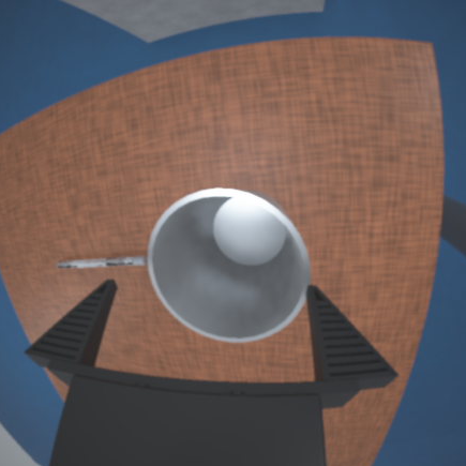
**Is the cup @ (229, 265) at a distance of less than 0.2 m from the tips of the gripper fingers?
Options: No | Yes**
Yes

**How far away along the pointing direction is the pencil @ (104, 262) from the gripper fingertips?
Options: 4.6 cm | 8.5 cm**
8.5 cm

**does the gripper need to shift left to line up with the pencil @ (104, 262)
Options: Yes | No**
Yes

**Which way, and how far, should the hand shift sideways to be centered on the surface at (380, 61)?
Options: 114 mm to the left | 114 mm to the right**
114 mm to the right

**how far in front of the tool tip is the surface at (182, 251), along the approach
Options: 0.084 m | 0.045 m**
0.045 m

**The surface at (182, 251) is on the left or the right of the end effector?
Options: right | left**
left

